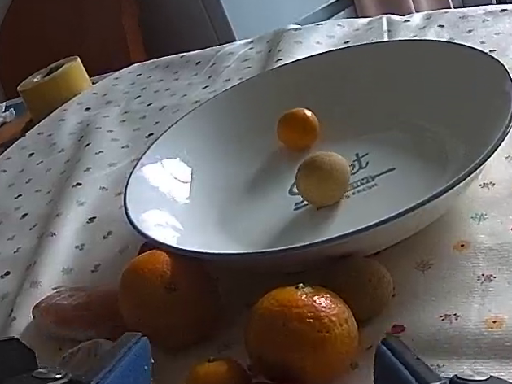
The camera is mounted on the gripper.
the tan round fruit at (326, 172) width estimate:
1 in
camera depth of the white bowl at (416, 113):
13 in
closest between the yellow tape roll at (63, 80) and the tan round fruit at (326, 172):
The tan round fruit
